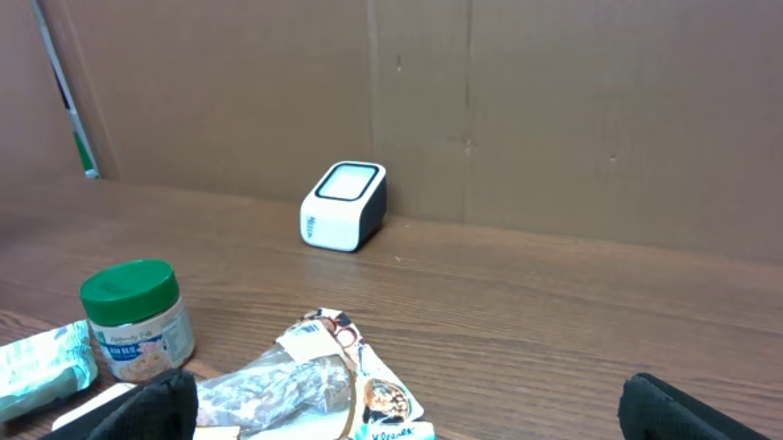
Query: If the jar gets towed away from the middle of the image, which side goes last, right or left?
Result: Right.
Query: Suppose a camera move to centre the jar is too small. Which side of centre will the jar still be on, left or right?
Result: Left.
